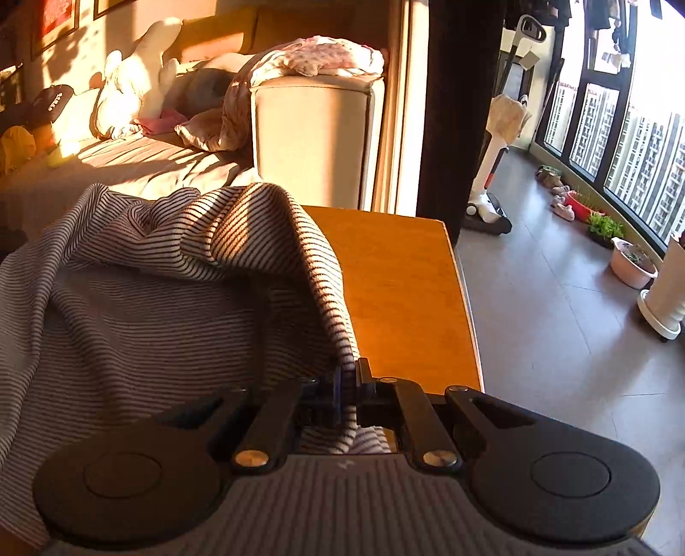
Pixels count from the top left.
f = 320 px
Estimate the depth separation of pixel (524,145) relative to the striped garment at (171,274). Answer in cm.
Looks like 282.7 centimetres.
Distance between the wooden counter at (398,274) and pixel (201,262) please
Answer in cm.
About 16.6 centimetres, straight-line.
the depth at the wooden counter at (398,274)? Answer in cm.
The depth is 28.2 centimetres.
